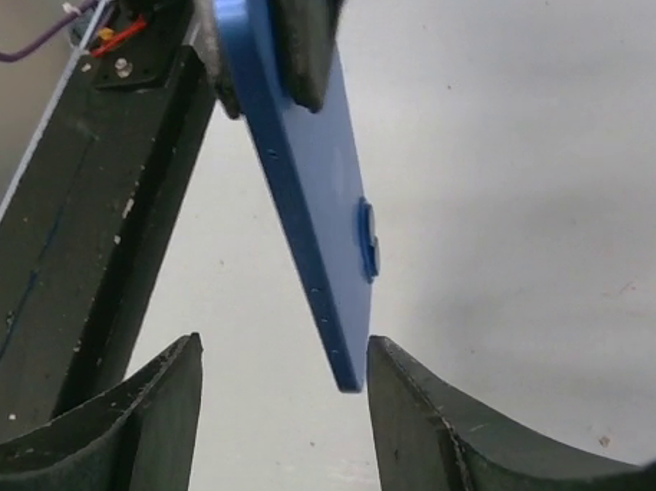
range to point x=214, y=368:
0.299 m
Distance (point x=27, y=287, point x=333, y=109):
0.293 m
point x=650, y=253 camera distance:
0.262 m
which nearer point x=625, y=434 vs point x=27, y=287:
Point x=625, y=434
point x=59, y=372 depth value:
0.326 m
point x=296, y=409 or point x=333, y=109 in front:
Point x=333, y=109
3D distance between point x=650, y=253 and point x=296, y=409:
0.179 m
